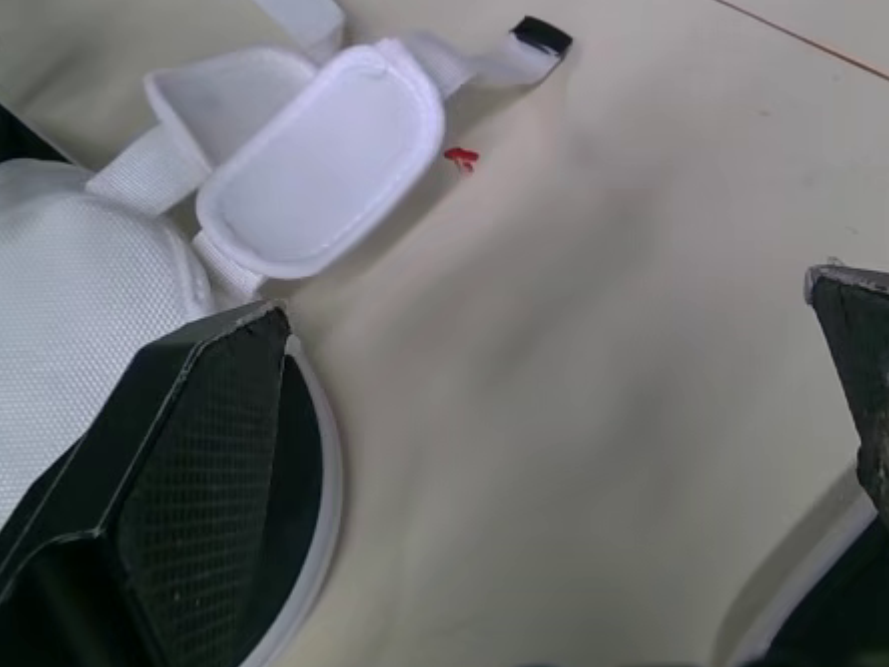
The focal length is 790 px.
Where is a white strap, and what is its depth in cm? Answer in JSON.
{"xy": [157, 173], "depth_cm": 21.9}
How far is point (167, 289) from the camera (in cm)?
19.7
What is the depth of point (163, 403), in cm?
6.9
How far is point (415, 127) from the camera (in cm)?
21.5
